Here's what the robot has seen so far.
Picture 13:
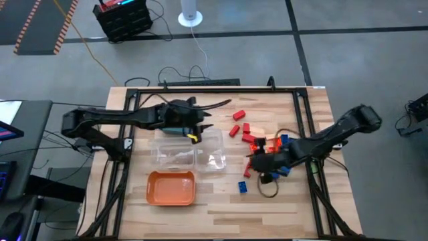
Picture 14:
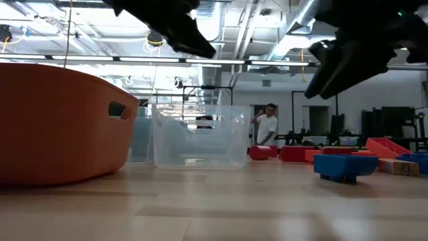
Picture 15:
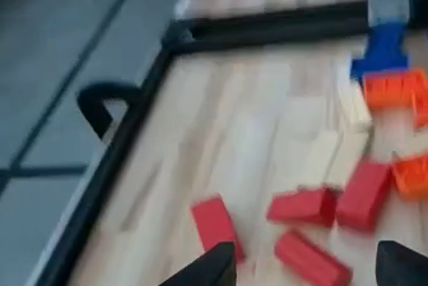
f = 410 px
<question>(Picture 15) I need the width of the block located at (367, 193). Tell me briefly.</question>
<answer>Looks like 3.4 centimetres.</answer>
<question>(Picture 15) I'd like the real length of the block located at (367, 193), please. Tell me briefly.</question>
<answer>Around 6.5 centimetres long.</answer>
